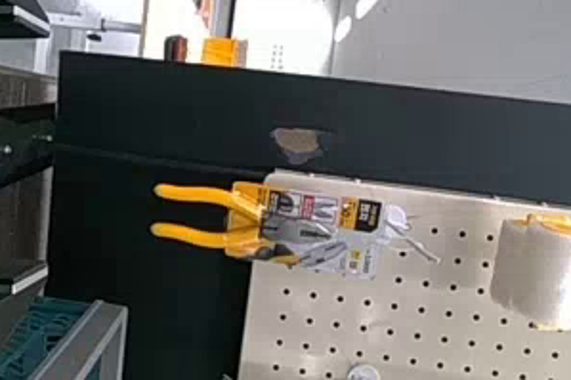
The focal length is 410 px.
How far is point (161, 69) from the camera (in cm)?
49.5
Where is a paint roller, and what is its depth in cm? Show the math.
Location: (539, 274)
Opposite edges: (563, 216), (563, 329)
Size in the image = 329 - 216 = 113 px
Physical size: about 8.9 cm
Depth = focal length * physical size / size in the image = 410 * 8.9 / 113 = 32.3 cm
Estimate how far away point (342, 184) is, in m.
0.436
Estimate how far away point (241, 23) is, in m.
6.804
